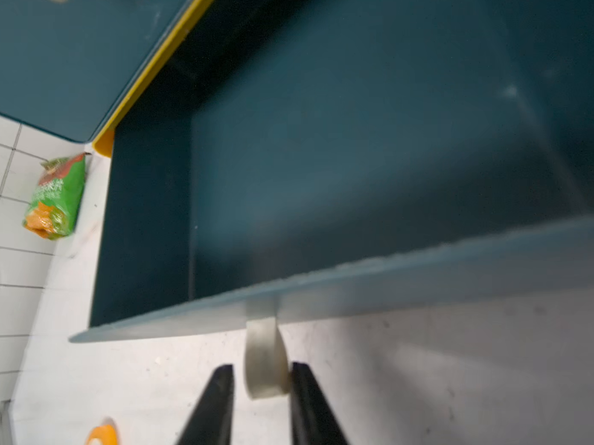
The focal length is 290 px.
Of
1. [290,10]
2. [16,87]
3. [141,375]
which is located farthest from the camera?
[141,375]

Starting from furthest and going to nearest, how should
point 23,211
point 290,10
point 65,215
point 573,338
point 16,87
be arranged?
point 23,211 > point 65,215 > point 290,10 > point 16,87 > point 573,338

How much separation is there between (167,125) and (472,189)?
17.0 centimetres

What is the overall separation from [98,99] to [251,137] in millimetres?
76

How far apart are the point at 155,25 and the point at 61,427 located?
0.375m

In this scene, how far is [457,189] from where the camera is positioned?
0.321ft

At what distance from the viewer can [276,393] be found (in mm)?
90

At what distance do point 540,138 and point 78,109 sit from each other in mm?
179

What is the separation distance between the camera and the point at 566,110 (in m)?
0.085

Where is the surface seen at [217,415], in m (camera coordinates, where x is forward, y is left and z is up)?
(0.070, 0.020, -0.044)

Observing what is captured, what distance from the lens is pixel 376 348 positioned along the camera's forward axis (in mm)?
110

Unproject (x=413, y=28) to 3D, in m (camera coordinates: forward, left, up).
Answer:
(0.115, -0.044, 0.070)

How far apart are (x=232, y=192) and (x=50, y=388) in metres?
0.381

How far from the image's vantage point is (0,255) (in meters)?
0.453

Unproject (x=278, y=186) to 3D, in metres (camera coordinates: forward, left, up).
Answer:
(0.140, 0.010, 0.017)

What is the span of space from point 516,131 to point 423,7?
2.31 inches

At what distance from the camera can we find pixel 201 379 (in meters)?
0.162

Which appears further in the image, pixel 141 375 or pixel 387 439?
pixel 141 375

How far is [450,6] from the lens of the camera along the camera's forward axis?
0.356 ft

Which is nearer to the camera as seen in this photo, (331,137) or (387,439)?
(387,439)

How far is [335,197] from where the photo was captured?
0.397ft

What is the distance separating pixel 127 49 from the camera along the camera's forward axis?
10.7cm

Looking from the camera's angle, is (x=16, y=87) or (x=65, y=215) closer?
(x=16, y=87)
